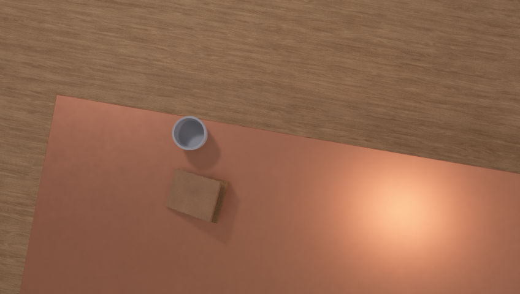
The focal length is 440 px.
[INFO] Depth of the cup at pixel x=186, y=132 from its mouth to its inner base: 48 mm
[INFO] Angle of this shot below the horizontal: 88°
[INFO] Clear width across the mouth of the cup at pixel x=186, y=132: 68 mm
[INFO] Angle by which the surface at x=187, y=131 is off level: 0°
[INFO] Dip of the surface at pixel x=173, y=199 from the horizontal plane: 28°
